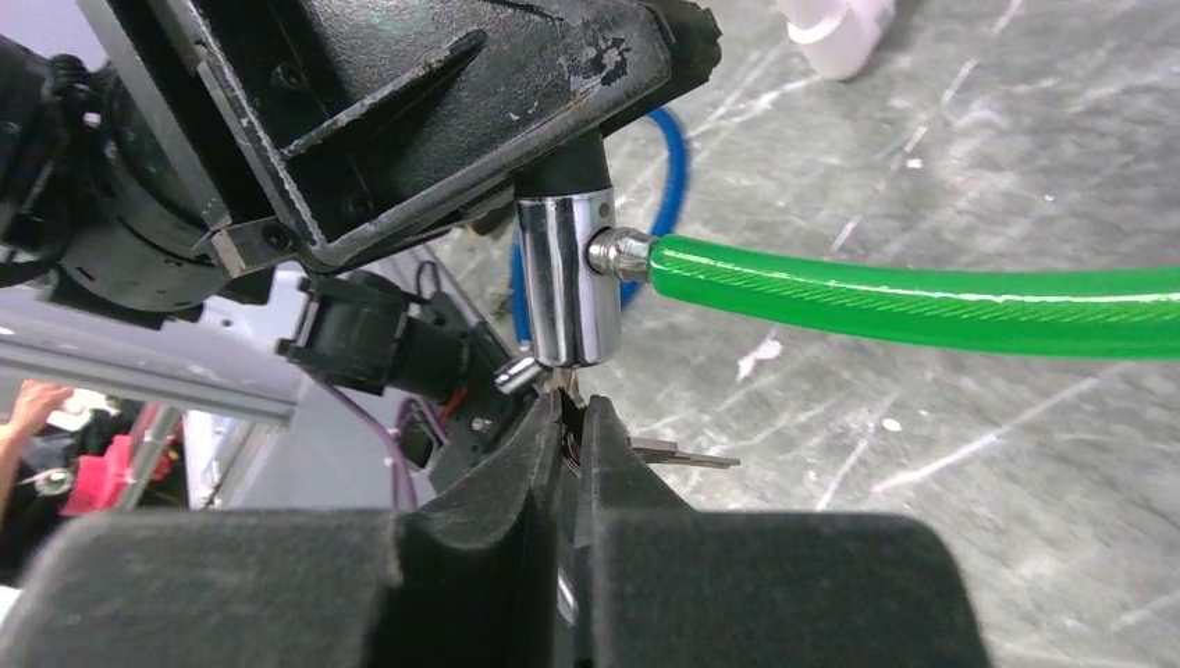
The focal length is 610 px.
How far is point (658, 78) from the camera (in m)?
0.102
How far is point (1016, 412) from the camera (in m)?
0.258
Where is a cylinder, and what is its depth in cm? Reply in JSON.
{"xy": [575, 309], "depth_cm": 13.3}
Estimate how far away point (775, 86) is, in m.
0.405
